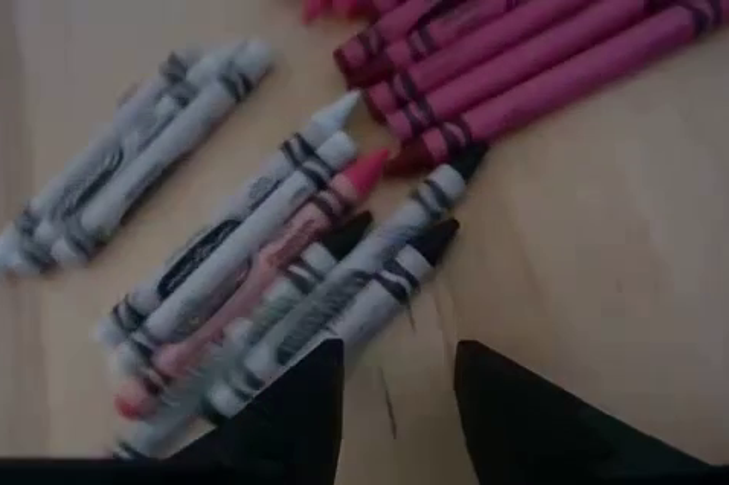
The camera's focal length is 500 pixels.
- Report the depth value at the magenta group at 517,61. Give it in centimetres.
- Estimated at 11.6 centimetres.
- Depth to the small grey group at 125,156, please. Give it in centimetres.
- The depth is 13.7 centimetres.
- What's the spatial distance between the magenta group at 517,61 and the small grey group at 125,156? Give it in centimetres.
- That's roughly 10.6 centimetres.
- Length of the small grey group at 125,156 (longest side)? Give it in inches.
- That's around 3.6 inches.
